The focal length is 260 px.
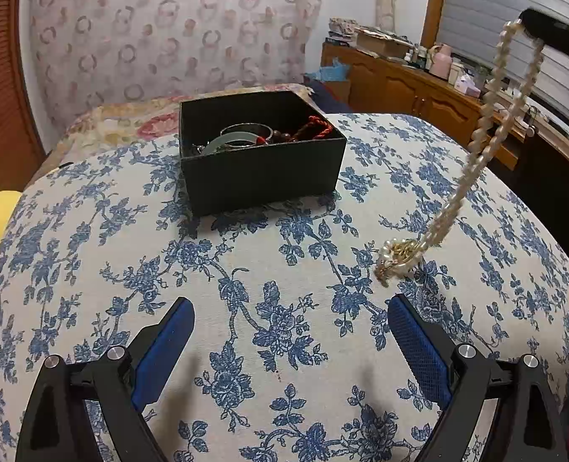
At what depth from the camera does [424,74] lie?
1200 mm

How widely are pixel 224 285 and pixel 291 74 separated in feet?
7.284

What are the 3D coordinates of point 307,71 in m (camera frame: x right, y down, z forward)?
(0.197, -1.408, 1.958)

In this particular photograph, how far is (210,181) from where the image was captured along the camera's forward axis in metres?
0.178

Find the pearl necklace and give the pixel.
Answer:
(477, 152)

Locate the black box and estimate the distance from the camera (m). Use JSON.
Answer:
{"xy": [259, 177], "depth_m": 0.191}

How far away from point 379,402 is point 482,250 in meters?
0.178

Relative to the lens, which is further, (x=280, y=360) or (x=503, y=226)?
(x=503, y=226)

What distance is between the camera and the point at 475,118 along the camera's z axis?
932 millimetres

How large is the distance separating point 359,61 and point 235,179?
6.207 ft

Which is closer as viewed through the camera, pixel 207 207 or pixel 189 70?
pixel 207 207

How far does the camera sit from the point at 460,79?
40.48 inches

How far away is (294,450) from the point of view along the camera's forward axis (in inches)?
3.79

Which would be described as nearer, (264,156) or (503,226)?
(264,156)

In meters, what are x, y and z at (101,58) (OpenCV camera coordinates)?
(-1.334, -1.232, 1.189)

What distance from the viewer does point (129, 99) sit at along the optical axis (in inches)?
60.09

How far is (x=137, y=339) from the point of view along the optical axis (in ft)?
0.253

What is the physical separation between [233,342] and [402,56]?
1.962 meters

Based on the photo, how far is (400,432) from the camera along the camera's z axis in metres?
0.100
